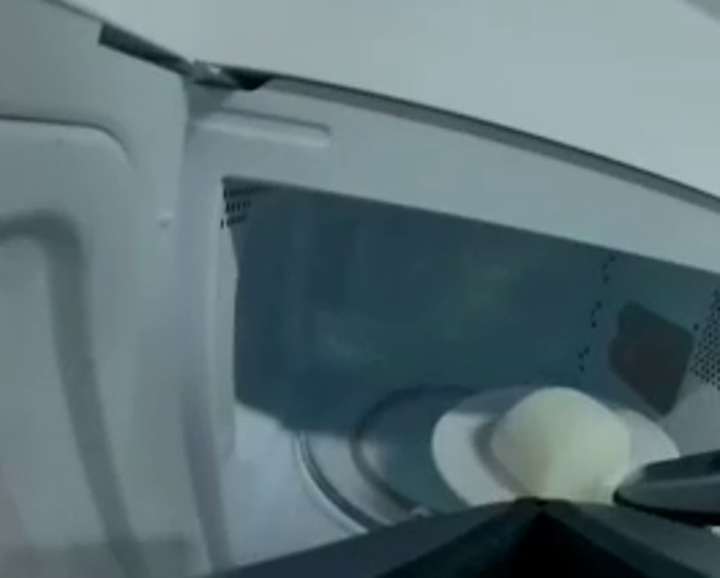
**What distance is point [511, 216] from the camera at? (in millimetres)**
~135 mm

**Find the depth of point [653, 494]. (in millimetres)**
~139 mm

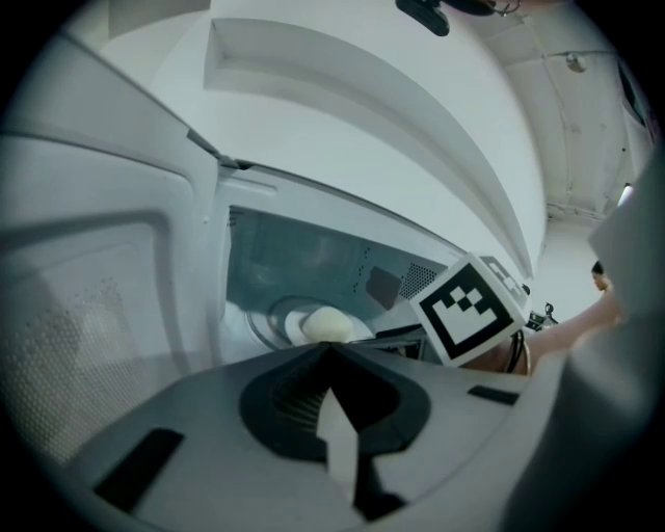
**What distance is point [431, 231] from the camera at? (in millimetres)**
~166 mm

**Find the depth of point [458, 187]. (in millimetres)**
~615 mm

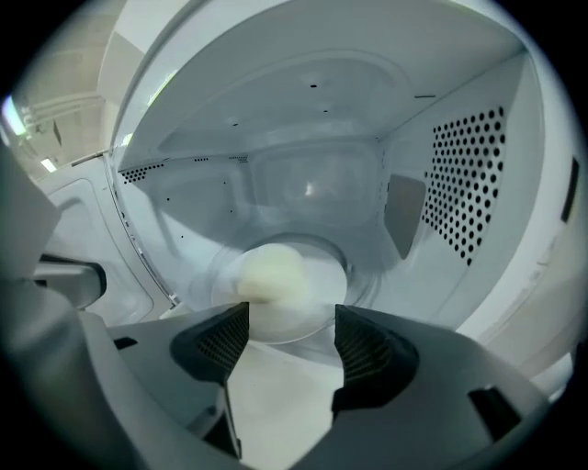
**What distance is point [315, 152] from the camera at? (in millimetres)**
~242 mm

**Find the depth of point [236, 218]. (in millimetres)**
~307 mm

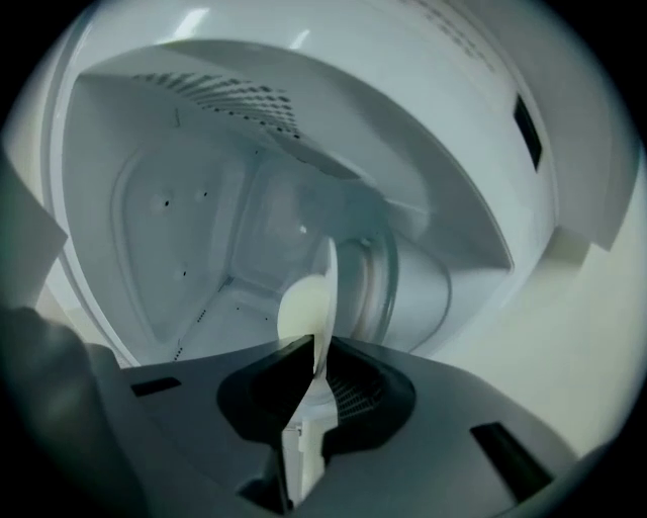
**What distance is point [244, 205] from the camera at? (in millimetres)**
~248 mm

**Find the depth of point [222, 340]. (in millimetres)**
~215 mm

